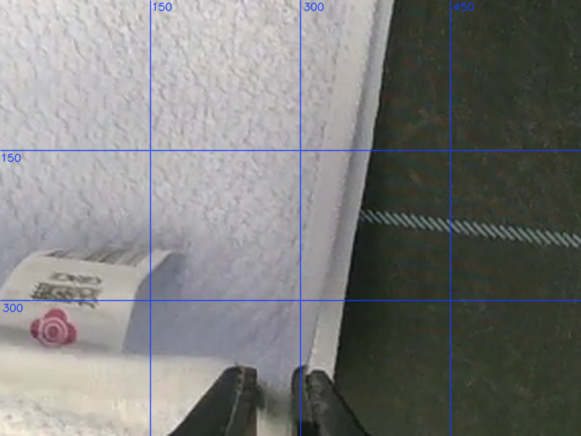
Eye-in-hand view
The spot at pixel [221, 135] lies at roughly 19.3 cm from the camera.
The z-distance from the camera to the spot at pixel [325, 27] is 18.4 cm.
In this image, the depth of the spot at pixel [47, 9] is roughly 19.7 cm.
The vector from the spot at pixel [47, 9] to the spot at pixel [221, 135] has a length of 5.2 cm.
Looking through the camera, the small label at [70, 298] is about 18.1 cm away.
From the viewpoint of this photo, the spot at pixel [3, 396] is 21.3 cm away.
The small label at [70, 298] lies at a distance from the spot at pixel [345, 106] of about 7.6 cm.
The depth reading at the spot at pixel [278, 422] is 19.4 cm.
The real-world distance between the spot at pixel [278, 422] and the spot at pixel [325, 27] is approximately 9.4 cm.
